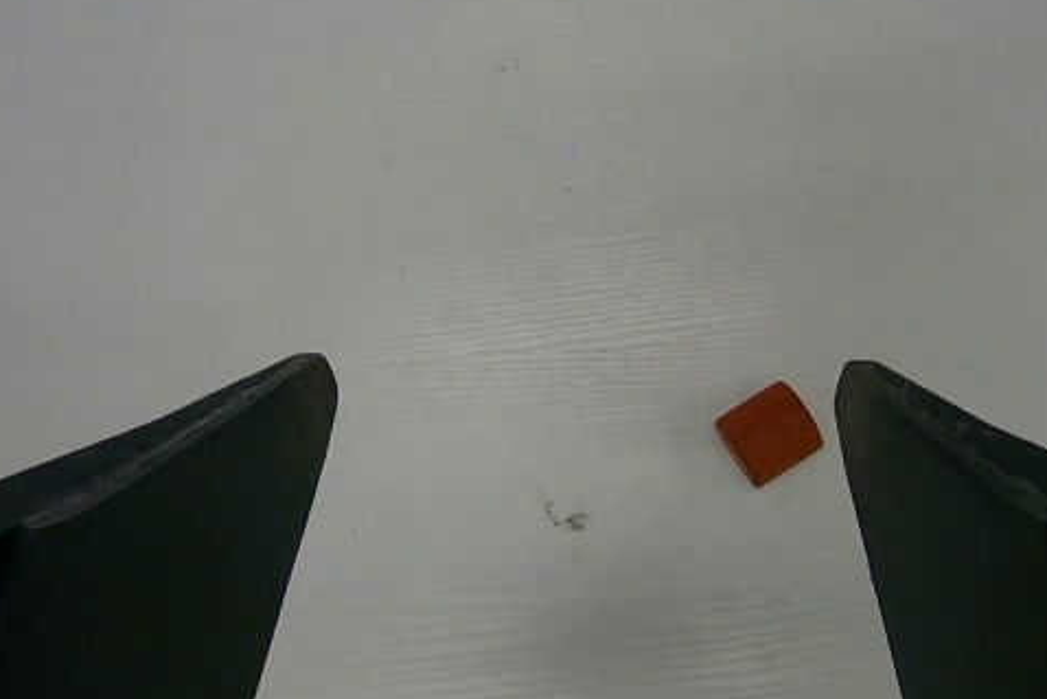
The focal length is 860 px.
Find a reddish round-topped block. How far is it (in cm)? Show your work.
Location: (772, 432)
Opposite edges: (734, 457), (807, 408)
Apparent size = sqrt((807 - 734)**2 + (457 - 408)**2) = 88 px
Physical size ~ 3.2 cm
Distance from the camera = focal length * physical size / apparent size = 860 * 3.2 / 88 = 31.3 cm
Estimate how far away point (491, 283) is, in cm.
33.9
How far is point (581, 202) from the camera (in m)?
0.344
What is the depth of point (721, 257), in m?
0.339
